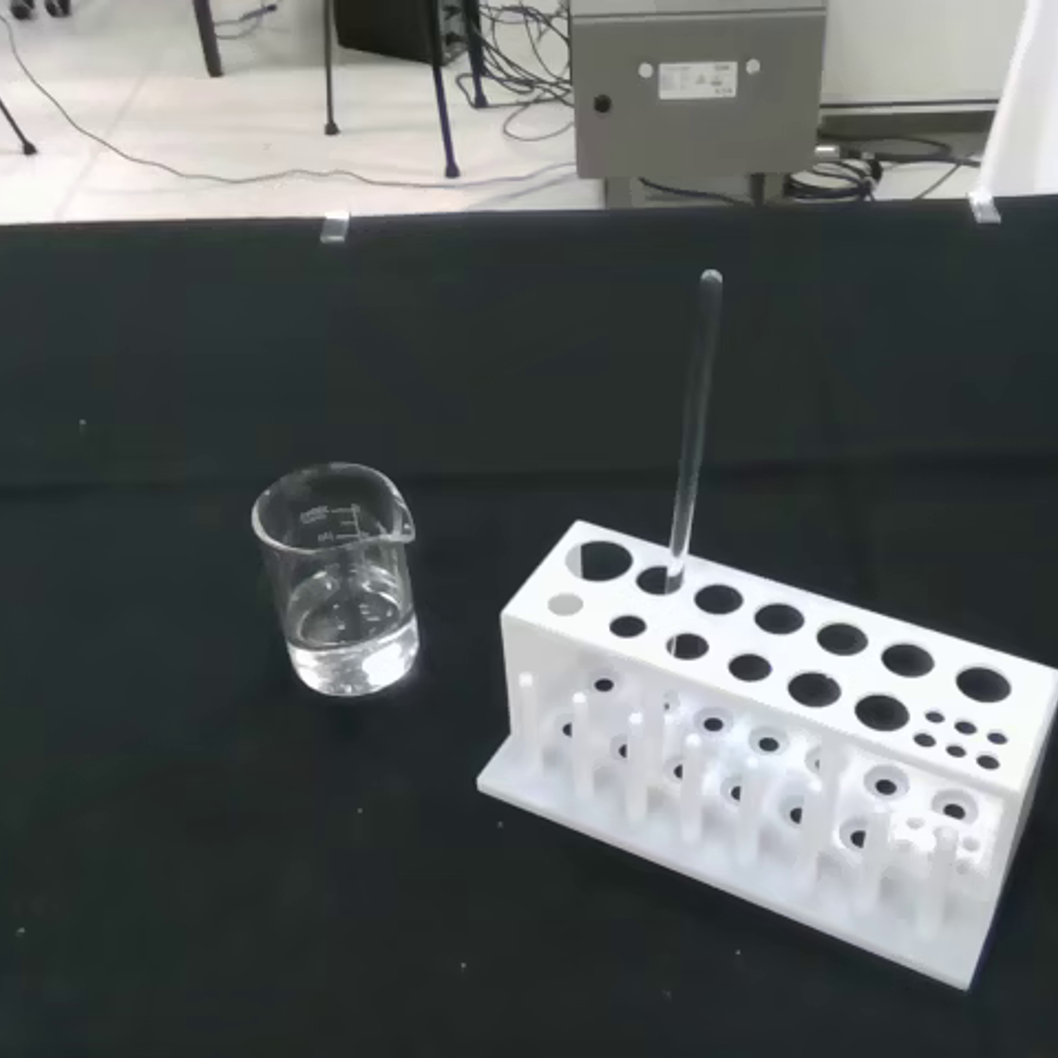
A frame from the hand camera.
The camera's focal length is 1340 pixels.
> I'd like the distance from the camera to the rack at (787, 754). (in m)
0.552 metres.
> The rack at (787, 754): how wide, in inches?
5.2 inches.
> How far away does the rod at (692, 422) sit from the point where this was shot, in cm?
53.5 centimetres.
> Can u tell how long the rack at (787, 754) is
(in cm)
23.0 centimetres.
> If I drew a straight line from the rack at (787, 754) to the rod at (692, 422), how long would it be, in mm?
141 millimetres.
